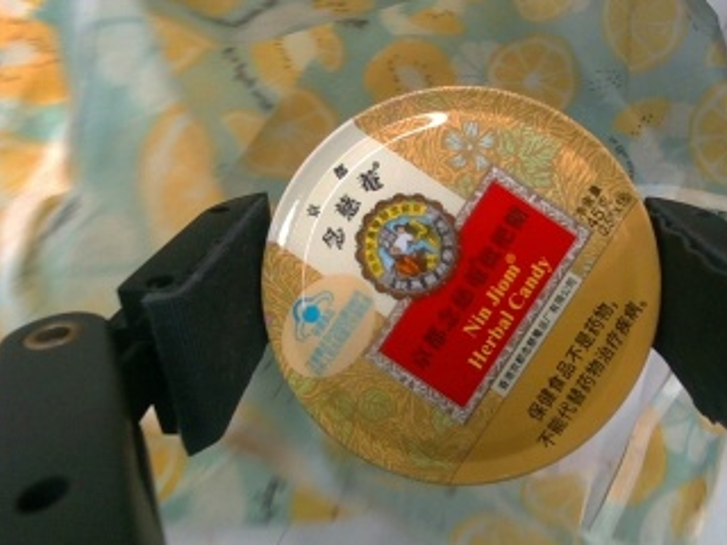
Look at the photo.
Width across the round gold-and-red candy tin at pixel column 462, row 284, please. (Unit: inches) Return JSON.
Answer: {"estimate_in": 2.6}
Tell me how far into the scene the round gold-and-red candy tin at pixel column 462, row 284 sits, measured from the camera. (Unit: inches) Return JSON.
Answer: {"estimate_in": 3.2}
